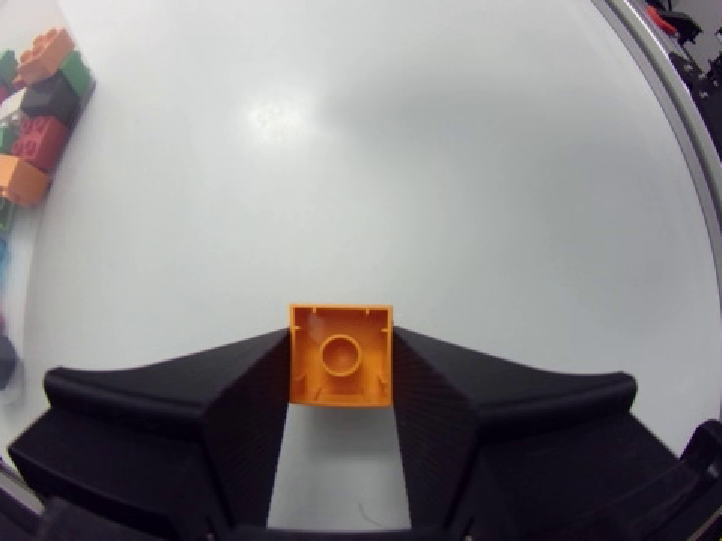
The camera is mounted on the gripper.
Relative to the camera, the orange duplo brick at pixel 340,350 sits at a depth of 10.5cm.
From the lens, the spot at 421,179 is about 15.6cm away.
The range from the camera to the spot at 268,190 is 15.0cm.
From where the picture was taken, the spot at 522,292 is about 15.0cm away.
